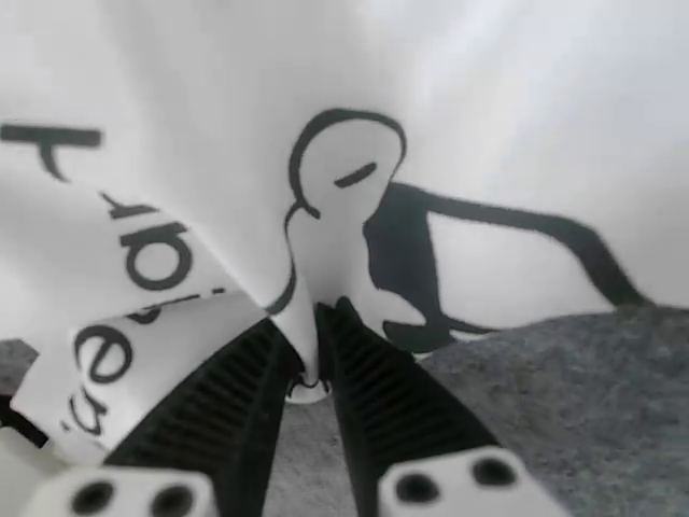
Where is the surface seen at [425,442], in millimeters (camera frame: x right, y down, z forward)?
(15, 33, 85)

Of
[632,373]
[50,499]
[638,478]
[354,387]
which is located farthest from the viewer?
[638,478]

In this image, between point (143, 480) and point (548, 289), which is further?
point (548, 289)

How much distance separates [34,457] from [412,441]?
14.4cm

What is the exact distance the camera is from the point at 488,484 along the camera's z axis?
0.249ft

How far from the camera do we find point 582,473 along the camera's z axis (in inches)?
5.92

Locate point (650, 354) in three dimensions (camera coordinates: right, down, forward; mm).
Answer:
(78, 26, 122)

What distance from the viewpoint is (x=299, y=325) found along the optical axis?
0.123 m

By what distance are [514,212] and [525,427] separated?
0.237 feet

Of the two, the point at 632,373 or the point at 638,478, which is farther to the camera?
the point at 638,478

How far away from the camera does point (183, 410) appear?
0.091 meters

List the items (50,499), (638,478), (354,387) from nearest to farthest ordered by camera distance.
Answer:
(50,499) < (354,387) < (638,478)

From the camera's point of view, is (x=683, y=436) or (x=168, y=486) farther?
(x=683, y=436)

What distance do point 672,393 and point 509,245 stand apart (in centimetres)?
6.3

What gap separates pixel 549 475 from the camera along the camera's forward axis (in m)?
0.154

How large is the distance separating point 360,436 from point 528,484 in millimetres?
28

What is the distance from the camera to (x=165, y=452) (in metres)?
0.083

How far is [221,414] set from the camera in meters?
0.092

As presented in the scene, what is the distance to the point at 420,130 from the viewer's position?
0.349ft

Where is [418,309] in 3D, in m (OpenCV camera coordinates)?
(0.021, 0.015, 0.129)

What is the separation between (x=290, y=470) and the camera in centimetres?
18.4

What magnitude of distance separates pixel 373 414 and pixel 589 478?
10.0 cm
